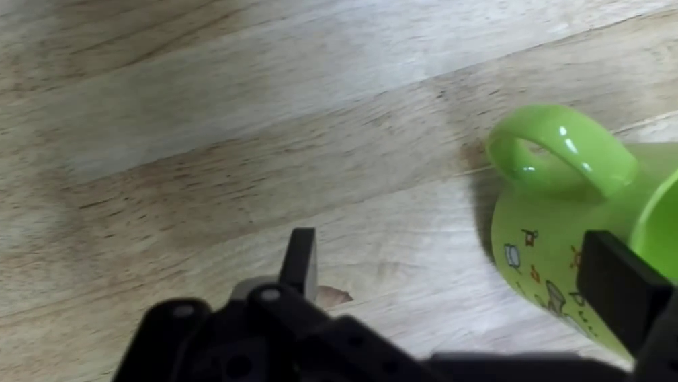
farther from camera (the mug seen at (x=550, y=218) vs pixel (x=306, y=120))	pixel (x=306, y=120)
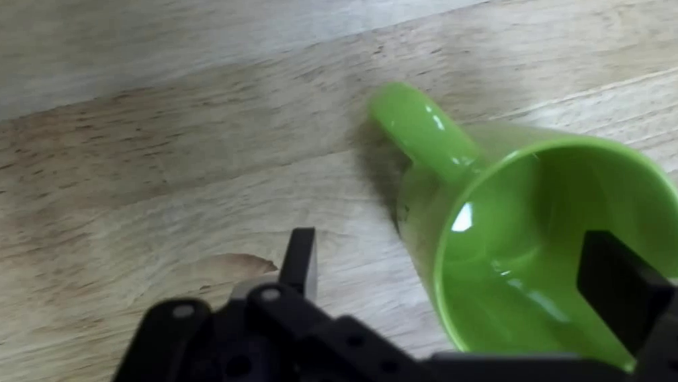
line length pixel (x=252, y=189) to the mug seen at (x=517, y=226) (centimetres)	13.3
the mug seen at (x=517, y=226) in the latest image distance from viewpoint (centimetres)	24.2
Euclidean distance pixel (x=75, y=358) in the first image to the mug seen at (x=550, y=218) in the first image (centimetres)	26.3
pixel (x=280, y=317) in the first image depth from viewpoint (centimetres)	10.8
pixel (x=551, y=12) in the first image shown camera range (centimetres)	24.3
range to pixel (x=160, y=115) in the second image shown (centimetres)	23.6
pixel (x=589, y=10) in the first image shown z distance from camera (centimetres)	24.1
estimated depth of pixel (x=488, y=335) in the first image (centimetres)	26.8
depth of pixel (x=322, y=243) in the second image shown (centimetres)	25.0
